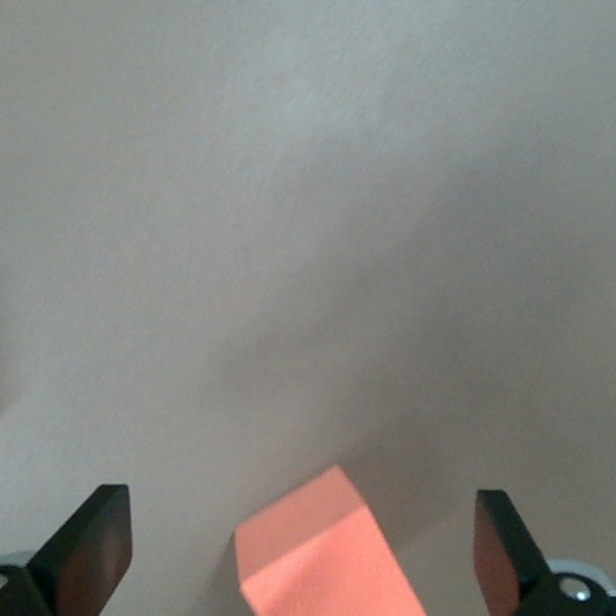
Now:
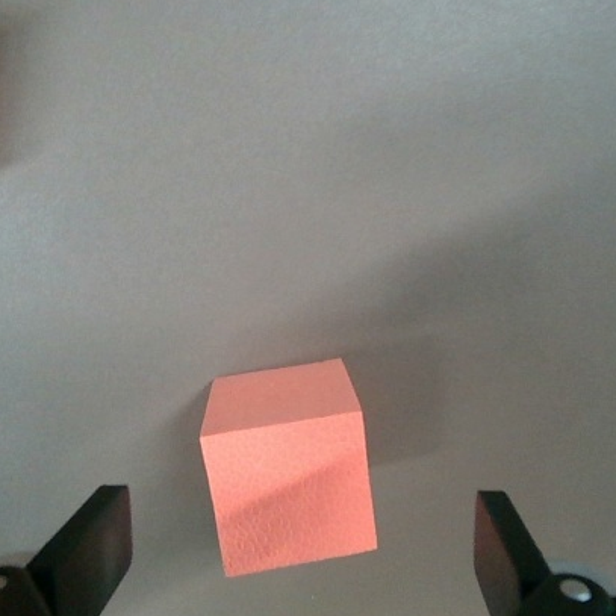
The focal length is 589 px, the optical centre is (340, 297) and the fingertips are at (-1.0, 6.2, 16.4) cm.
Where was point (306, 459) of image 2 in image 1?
[335, 567]
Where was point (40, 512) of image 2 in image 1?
out of view
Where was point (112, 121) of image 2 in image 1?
[73, 346]
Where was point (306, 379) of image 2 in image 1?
[311, 495]
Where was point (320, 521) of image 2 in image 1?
out of view
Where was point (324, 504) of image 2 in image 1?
[366, 601]
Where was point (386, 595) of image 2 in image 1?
out of view
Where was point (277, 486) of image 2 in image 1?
[320, 601]
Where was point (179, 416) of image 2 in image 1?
[217, 572]
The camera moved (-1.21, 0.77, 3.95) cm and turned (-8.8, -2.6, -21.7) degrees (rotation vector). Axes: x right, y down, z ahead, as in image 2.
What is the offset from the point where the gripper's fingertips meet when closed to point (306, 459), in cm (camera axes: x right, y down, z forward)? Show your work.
In image 1: (335, 567)
Lens distortion: small
Without the rotation = (335, 567) rotated by (8.8, 2.6, 21.7) degrees = (283, 451)
Shift in x = 283 − 306 = -23 px
Pixels from centre = 283 − 340 = -57 px
Depth = (focal length × move right − pixels from centre × move ahead) ÷ shift = (589 × (-1.21) − (-57) × 3.95) ÷ (-23) = (-712.69 − (-225.15)) ÷ (-23) = -487.54 ÷ (-23) = 21.2 cm
Right of the camera = (x − centre x) × depth ÷ focal length = (306 − 340) × 21.2 ÷ 589 = -1.2 cm
Down from the camera = (y − centre y) × depth ÷ focal length = (459 − 297) × 21.2 ÷ 589 = 5.8 cm
Offset = (right, down, depth) − fingertips = (-1.2, 5.8, 21.2) − (-1.0, 6.2, 16.4) = (-0.2, -0.4, 4.8) cm
Between the fingers? no
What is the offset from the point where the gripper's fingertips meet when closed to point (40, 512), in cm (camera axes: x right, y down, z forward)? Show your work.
In image 1: out of view, so can't triangulate
Depth by eye ≈ 27.1 cm
Right of the camera ≈ -14.0 cm
Down from the camera ≈ 10.0 cm
Offset = (right, down, depth) − fingertips = (-14.0, 10.0, 27.1) − (-1.0, 6.2, 16.4) = (-13.0, 3.8, 10.7) cm
Between the fingers? no
